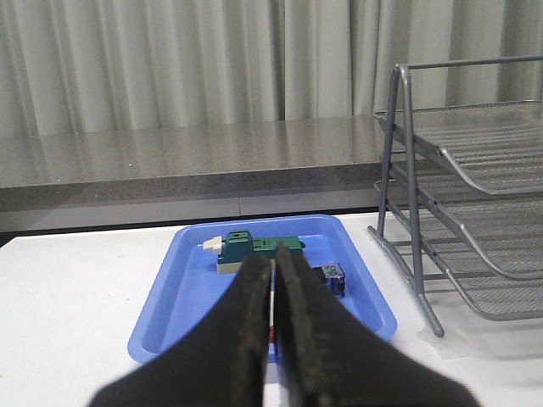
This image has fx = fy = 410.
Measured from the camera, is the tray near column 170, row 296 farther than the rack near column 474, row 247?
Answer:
yes
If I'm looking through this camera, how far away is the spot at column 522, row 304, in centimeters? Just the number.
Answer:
46
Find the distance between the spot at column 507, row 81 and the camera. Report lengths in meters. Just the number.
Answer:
1.31
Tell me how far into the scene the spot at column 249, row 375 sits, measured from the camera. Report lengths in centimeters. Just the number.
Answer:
7
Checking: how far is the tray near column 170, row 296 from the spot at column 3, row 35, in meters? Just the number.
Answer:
1.17
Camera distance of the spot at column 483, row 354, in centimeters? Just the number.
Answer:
40
